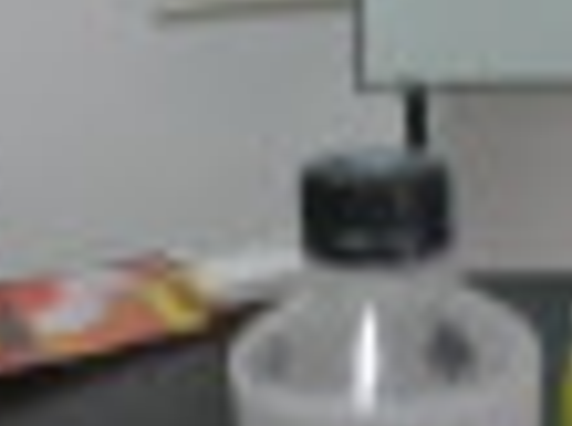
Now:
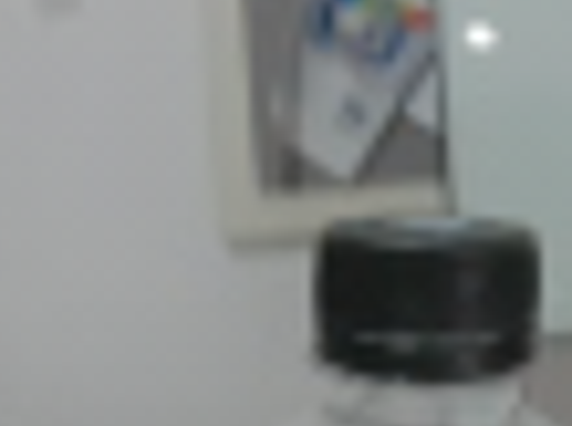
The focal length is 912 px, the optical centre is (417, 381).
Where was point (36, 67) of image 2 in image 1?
out of view
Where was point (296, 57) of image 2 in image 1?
out of view
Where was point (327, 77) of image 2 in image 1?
out of view
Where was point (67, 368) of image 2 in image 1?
out of view
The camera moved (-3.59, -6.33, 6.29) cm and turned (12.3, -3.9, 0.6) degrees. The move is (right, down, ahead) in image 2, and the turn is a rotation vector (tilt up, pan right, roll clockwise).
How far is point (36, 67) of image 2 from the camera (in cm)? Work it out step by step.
Match in image 1: out of view, so can't triangulate
Estimated depth ≈ 133.6 cm
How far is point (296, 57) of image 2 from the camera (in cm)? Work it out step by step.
Match in image 1: out of view, so can't triangulate
Estimated depth ≈ 126.8 cm
